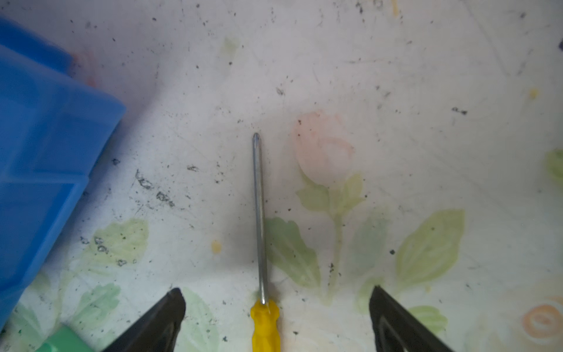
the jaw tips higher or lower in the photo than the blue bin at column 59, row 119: lower
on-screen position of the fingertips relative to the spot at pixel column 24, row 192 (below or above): below
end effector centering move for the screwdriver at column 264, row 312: left by 1 centimetre, down by 3 centimetres
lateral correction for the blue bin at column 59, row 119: left by 9 centimetres
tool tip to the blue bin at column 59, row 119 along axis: 2 centimetres
